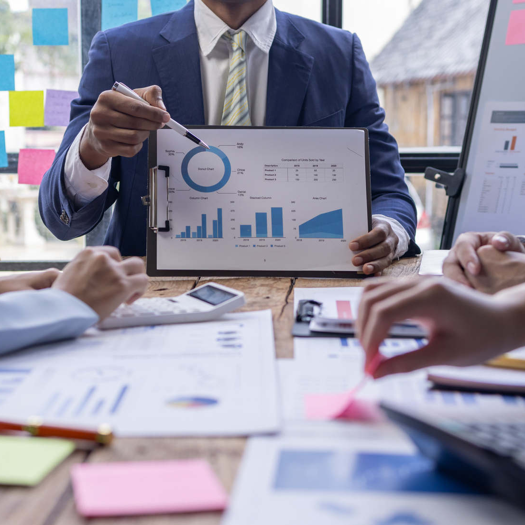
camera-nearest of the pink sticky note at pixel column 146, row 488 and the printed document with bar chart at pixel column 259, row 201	The pink sticky note
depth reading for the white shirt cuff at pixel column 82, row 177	1181 mm
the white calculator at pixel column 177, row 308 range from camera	786 mm
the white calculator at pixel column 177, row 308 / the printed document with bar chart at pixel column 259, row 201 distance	291 mm
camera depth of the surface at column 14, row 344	641 mm
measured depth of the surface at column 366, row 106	1400 mm
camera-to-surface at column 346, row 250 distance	1033 mm
